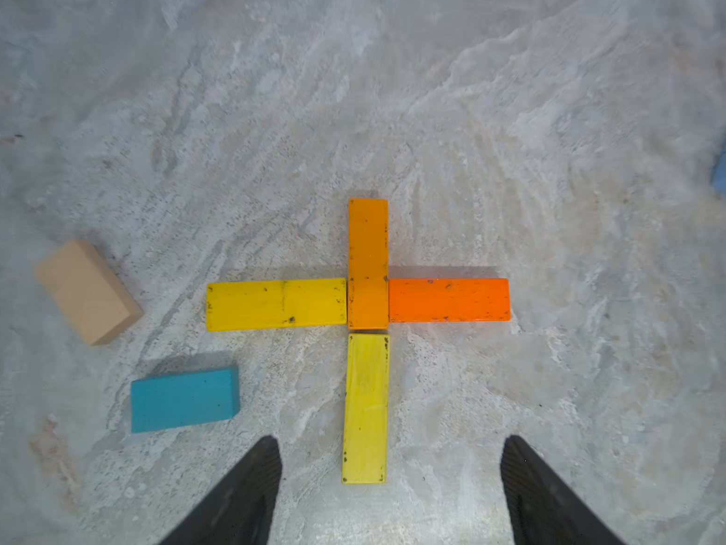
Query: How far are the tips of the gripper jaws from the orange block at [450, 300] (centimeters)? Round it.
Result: 13 centimeters
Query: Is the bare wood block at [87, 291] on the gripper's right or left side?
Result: left
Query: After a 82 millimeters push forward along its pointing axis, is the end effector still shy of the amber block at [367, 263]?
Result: yes
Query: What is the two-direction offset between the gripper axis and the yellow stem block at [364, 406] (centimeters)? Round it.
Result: left by 2 centimeters; down by 8 centimeters
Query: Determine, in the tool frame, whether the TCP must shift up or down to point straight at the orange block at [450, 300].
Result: down
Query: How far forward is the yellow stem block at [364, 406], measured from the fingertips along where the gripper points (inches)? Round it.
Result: 3 inches
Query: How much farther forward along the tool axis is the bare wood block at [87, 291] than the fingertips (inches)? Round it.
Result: 4 inches
